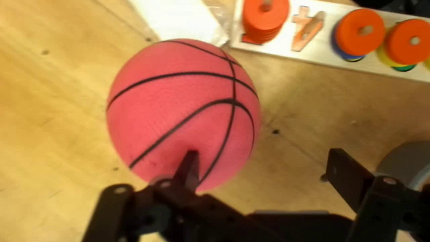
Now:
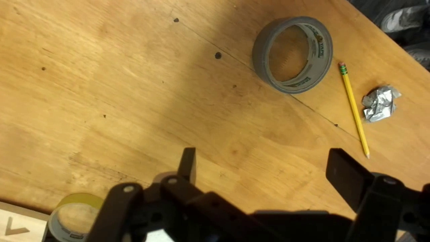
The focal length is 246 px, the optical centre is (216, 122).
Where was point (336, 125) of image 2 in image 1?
out of view
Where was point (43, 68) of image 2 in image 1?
[113, 167]
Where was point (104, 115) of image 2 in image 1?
hidden
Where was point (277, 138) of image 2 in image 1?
out of view
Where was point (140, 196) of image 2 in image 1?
on the gripper
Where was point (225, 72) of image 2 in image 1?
[328, 198]
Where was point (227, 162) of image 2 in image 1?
out of view
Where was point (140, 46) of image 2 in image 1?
hidden
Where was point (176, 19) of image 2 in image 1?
[275, 129]
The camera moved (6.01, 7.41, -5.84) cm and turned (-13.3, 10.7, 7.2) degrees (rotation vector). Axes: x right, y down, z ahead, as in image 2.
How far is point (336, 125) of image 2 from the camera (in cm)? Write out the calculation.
Match in image 1: out of view, so can't triangulate
Estimated depth ≈ 40.1 cm
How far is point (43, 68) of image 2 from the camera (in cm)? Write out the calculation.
Match in image 1: (113, 167)
Lens distortion: small
Corrected for the turn = (113, 167) rotated by (13.3, -10.7, -7.2) degrees = (60, 128)
Disparity in y = 128 − 68 = 60 px
Pixels from centre = 128 − 122 = 6 px
Depth = (focal length × move down − pixels from centre × move ahead) / disparity = (246 × 7.41 − 6 × (-5.84)) / 60 = (1822.86 − (-35.04)) / 60 = 1857.9 / 60 = 31.0 cm
